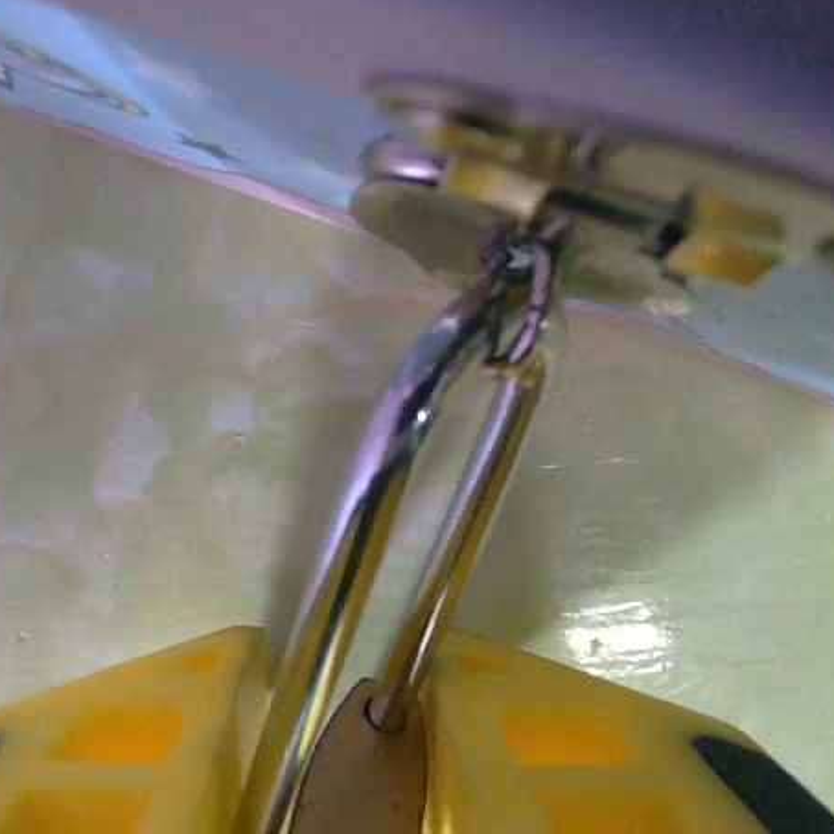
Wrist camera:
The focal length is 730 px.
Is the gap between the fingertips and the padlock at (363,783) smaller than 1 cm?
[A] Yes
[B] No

B

